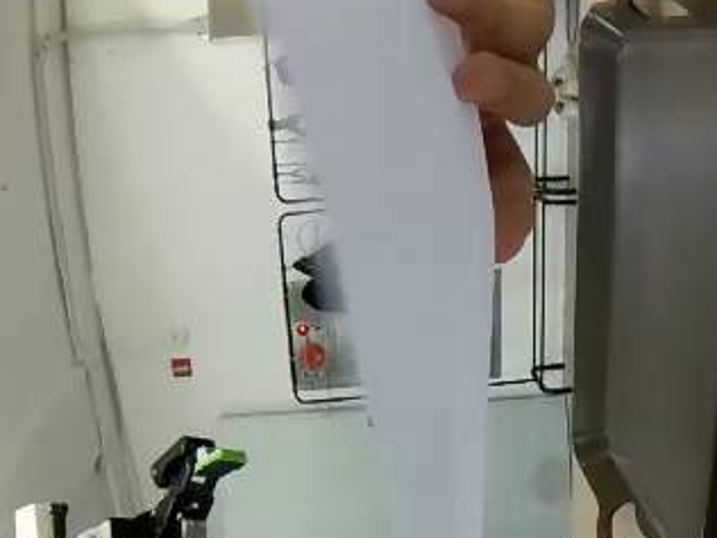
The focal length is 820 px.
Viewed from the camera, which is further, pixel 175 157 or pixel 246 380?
pixel 246 380

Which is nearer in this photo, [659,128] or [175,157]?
[659,128]

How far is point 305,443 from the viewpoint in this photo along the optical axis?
4.72 meters

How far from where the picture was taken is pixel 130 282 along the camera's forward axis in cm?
444.4

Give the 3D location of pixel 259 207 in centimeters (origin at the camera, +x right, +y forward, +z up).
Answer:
(-51.9, 429.2, 32.7)

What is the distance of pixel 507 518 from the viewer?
4813 mm

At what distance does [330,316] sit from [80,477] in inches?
63.02

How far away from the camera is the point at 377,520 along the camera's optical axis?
15.915 feet

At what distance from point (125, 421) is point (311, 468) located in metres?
1.16

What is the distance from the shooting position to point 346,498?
15.786ft

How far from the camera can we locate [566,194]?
4180 mm

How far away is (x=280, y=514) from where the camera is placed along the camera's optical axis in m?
4.85

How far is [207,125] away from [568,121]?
73.00 inches

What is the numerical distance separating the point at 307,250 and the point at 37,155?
1505mm

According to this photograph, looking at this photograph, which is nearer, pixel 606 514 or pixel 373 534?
pixel 606 514

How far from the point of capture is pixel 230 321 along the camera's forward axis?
14.742ft

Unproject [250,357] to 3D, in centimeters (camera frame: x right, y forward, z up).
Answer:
(-60.7, 456.1, -48.5)

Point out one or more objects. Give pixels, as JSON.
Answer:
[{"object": "sheet", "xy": [386, 237]}]
